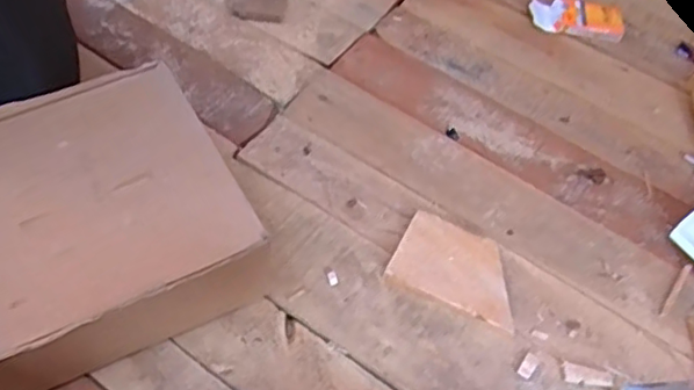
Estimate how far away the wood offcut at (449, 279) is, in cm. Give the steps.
Edges: (384, 269), (514, 327)
Actual size ≈ 14.8 cm
Size in the image = √((514 - 384)² + (327 - 269)²) = 142 px
Focal length ≈ 670 px
Distance from the camera = focal length · actual size / size in the image = 670 · 14.8 / 142 = 69.8 cm
